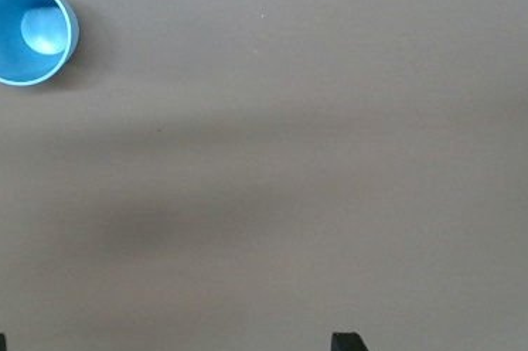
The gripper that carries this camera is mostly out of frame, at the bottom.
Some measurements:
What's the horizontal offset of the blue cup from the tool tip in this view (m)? left by 0.159
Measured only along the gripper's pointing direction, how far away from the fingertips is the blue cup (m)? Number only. 0.348
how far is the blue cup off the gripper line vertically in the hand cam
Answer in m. up by 0.132
